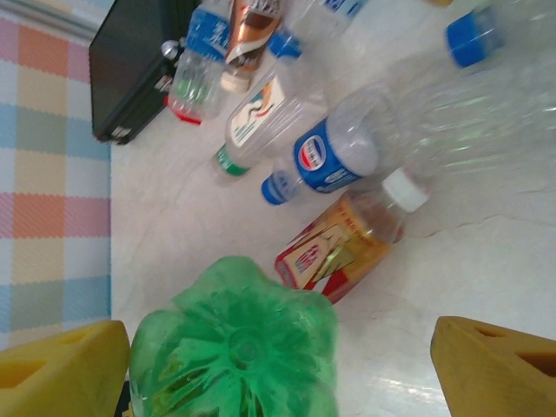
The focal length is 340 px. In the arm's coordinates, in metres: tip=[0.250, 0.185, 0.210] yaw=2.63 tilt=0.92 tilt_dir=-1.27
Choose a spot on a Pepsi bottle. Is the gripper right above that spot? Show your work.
Pepsi bottle: at (326, 160)
Going straight down, the gripper lands at: (479, 282)
Offset right in the picture ≈ -0.082 m
Offset up in the picture ≈ 0.091 m
Picture right, in the arm's axes = (cos(yaw), sin(yaw)) = (cos(2.63), sin(2.63)) = (-0.872, 0.490)
Picture up, in the arm's axes = (-sin(yaw), cos(yaw)) = (-0.490, -0.872)
Move = offset right × picture right + offset up × picture up = -0.082 × (-0.872, 0.490) + 0.091 × (-0.490, -0.872) = (0.027, -0.120) m
New position = tip + move = (0.250, 0.185) + (0.027, -0.120) = (0.277, 0.065) m
Distance to move = √(0.027² + (-0.120)²) = 0.123 m
Lined up (within 0.02 m)? 0.123 ≥ 0.02, so no
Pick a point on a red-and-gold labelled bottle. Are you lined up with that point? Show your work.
Red-and-gold labelled bottle: at (347, 244)
Going straight down, the gripper lands at: (479, 282)
Offset right in the picture ≈ -0.067 m
Offset up in the picture ≈ 0.028 m
Picture right, in the arm's axes = (cos(yaw), sin(yaw)) = (cos(2.63), sin(2.63)) = (-0.872, 0.490)
Picture up, in the arm's axes = (-sin(yaw), cos(yaw)) = (-0.490, -0.872)
Move = offset right × picture right + offset up × picture up = -0.067 × (-0.872, 0.490) + 0.028 × (-0.490, -0.872) = (0.045, -0.057) m
New position = tip + move = (0.250, 0.185) + (0.045, -0.057) = (0.295, 0.128) m
Distance to move = √(0.045² + (-0.057)²) = 0.073 m
Lined up (within 0.02 m)? 0.073 ≥ 0.02, so no
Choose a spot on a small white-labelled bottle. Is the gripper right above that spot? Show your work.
Small white-labelled bottle: at (261, 121)
Going straight down, the gripper lands at: (479, 282)
Offset right in the picture ≈ -0.147 m
Offset up in the picture ≈ 0.140 m
Picture right, in the arm's axes = (cos(yaw), sin(yaw)) = (cos(2.63), sin(2.63)) = (-0.872, 0.490)
Picture up, in the arm's axes = (-sin(yaw), cos(yaw)) = (-0.490, -0.872)
Move = offset right × picture right + offset up × picture up = -0.147 × (-0.872, 0.490) + 0.140 × (-0.490, -0.872) = (0.060, -0.194) m
New position = tip + move = (0.250, 0.185) + (0.060, -0.194) = (0.310, -0.009) m
Distance to move = √(0.060² + (-0.194)²) = 0.203 m
Lined up (within 0.02 m)? 0.203 ≥ 0.02, so no
